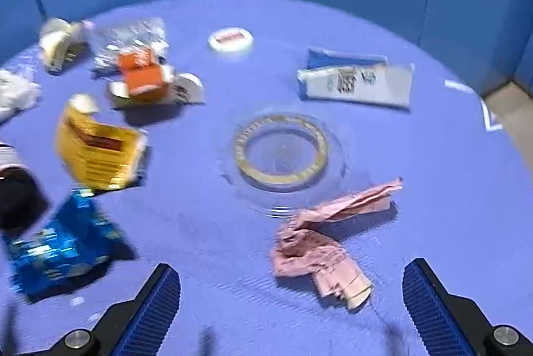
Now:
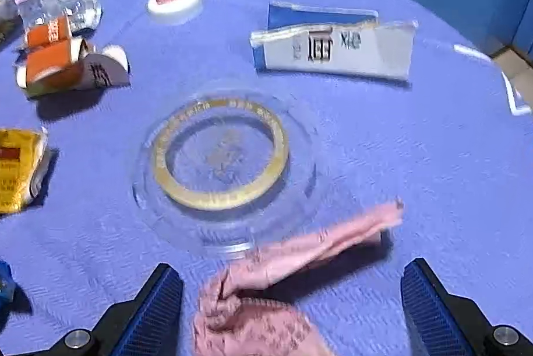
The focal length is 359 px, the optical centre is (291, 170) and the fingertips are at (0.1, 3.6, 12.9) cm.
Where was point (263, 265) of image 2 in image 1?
[319, 209]
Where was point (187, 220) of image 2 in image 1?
[262, 193]
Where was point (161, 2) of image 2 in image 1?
[221, 41]
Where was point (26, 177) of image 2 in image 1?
[127, 164]
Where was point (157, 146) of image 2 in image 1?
[236, 145]
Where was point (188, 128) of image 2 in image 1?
[257, 135]
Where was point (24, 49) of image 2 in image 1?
[99, 70]
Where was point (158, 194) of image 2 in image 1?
[239, 176]
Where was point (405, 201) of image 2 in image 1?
[406, 185]
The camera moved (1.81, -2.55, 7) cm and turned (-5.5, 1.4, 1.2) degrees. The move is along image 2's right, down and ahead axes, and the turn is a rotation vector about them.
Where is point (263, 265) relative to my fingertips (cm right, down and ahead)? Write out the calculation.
Same point in image 1: (319, 209)
Lens distortion: small
With the camera's turn undone = (319, 209) rotated by (5.5, -1.4, -1.2) degrees = (310, 174)
Parallax in y = 174 - 265 = -91 px
Pixels from centre = 174 - 170 = 4 px
Depth = (focal length · move down - pixels from centre · move ahead) / parallax = (359 · (-2.55) - 4 · 7) / (-91) = (-915.45 - 28) / (-91) = -943.45 / (-91) = 10.4 cm
Right of the camera = (x - centre x) · depth / focal length = (263 - 291) · 10.4 / 359 = -0.8 cm
Down from the camera = (y - centre y) · depth / focal length = (265 - 170) · 10.4 / 359 = 2.8 cm
From the fingertips = (right, down, depth) - fingertips = (-0.8, 2.8, 10.4) - (0.1, 3.6, 12.9) = (-0.9, -0.8, -2.5) cm
Would the fingertips close on that exact spot? maybe
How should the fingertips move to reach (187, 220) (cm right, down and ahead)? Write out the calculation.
Same point in image 1: (262, 193)
Lens distortion: small
With the camera's turn undone = (262, 193) rotated by (5.5, -1.4, -1.2) degrees = (253, 159)
Parallax in x = 253 - 187 = 66 px
Pixels from centre = 253 - 291 = -38 px
Depth = (focal length · move right - pixels from centre · move ahead) / parallax = (359 · 1.81 - (-38) · 7) / 66 = (649.79 - (-266)) / 66 = 915.79 / 66 = 13.9 cm
Right of the camera ≈ -4.2 cm
Down from the camera ≈ 2.0 cm
From the fingertips = (right, down, depth) - fingertips = (-4.2, 2.0, 13.9) - (0.1, 3.6, 12.9) = (-4.3, -1.6, 1.0) cm
Would the fingertips close on that exact spot? maybe
